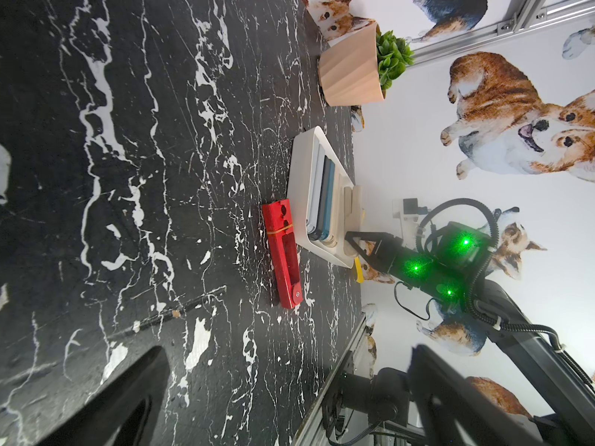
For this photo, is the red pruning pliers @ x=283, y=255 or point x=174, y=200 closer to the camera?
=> point x=174, y=200
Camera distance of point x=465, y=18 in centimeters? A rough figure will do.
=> 59
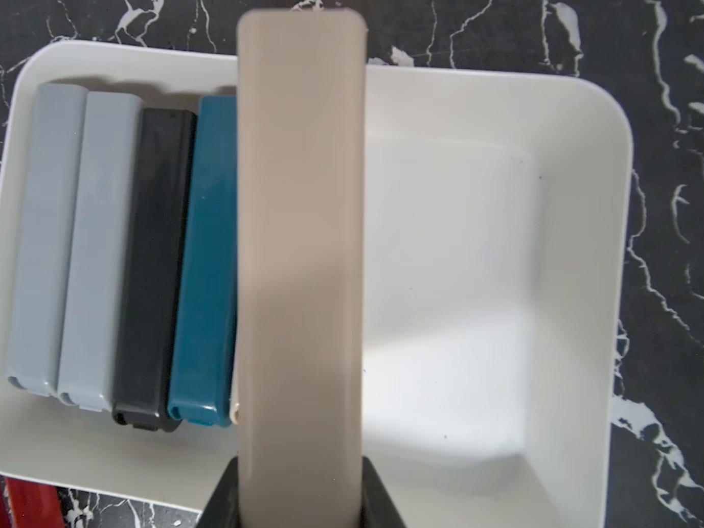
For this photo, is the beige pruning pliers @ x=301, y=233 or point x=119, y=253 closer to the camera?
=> beige pruning pliers @ x=301, y=233
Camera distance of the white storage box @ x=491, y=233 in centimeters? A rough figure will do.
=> 19
